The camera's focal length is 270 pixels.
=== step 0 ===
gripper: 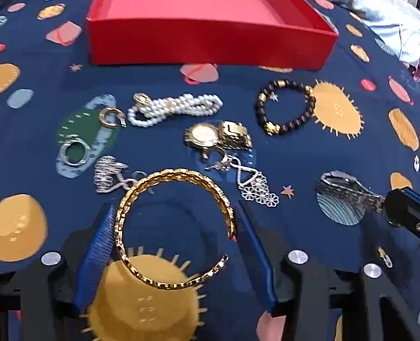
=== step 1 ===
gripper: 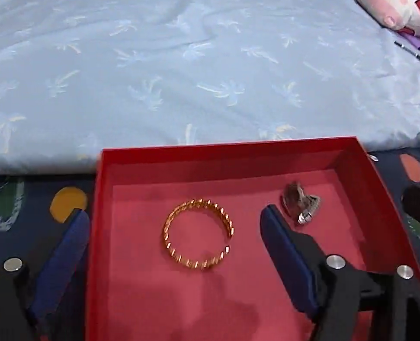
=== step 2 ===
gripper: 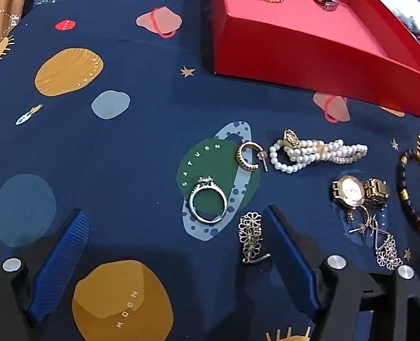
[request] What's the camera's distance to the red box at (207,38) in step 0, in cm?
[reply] 21.1
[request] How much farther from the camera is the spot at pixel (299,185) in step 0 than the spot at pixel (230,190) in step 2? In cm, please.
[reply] 4.6
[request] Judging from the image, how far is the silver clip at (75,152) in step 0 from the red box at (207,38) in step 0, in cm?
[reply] 14.6
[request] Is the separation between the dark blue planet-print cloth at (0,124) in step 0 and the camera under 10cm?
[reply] no
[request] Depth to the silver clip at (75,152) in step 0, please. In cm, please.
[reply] 16.9
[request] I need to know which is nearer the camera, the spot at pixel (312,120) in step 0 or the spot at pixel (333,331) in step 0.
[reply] spot at pixel (333,331) in step 0
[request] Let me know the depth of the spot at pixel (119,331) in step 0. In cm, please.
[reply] 12.0
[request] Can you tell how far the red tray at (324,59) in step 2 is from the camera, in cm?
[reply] 16.4
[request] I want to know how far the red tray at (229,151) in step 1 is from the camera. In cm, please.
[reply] 21.9
